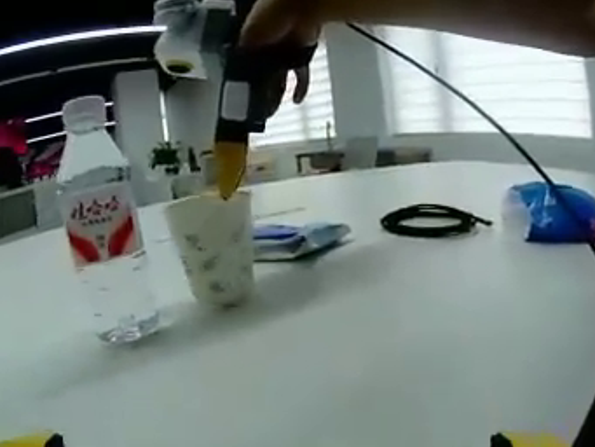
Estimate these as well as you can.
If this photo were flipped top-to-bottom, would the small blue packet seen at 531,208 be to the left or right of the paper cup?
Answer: right
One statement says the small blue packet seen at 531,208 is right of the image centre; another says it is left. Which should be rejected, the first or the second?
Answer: the second
